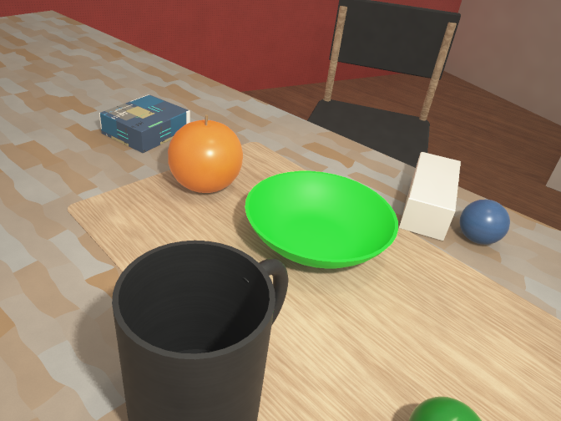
distance the mug at [195, 318] and the bowl at [320, 219]

About 19.5 cm

Looking at this photo, what's the depth of the box at [432, 196]?

About 45.8 cm

For my depth test, please say which of the mug at [195, 318] and point [425, 199] is the farther object.

Point [425, 199]

If you measured straight from point [385, 182] to the box at [432, 196] with a ruler, what would you get?

About 9.1 cm

Between point [385, 182] and the bowl at [320, 219], which is further from where the shot was taken?

Point [385, 182]

Point [246, 109] or point [199, 169], which one's closer?

Point [199, 169]

Please determine whether point [512, 206] is closer to the camera than point [215, 323]. (Y/N)

N

